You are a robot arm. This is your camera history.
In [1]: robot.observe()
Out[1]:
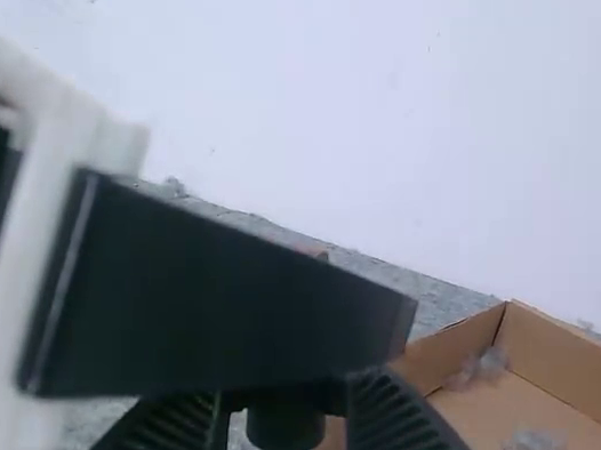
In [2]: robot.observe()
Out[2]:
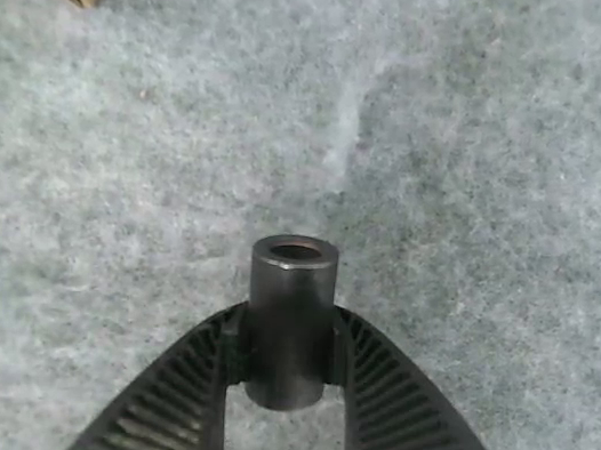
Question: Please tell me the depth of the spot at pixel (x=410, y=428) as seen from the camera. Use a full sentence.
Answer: The spot at pixel (x=410, y=428) lies at roughly 88 millimetres from the camera.

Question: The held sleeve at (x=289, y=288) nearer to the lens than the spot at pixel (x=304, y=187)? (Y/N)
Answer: Y

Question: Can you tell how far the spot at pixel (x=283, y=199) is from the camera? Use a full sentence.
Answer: The camera depth at the spot at pixel (x=283, y=199) is 141 millimetres.

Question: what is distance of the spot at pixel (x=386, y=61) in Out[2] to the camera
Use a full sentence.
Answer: The spot at pixel (x=386, y=61) in Out[2] appears at a camera distance of 141 millimetres.

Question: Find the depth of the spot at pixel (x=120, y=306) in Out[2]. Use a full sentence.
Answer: Along the camera's viewing axis, the spot at pixel (x=120, y=306) in Out[2] is 140 millimetres out.

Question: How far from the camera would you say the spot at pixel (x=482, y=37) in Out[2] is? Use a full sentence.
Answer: The estimated depth of the spot at pixel (x=482, y=37) in Out[2] from the camera is 142 millimetres.

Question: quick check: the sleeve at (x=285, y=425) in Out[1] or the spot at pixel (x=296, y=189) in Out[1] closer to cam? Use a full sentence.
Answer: Of the sleeve at (x=285, y=425) in Out[1] and the spot at pixel (x=296, y=189) in Out[1], nearest the camera position is the sleeve at (x=285, y=425) in Out[1].

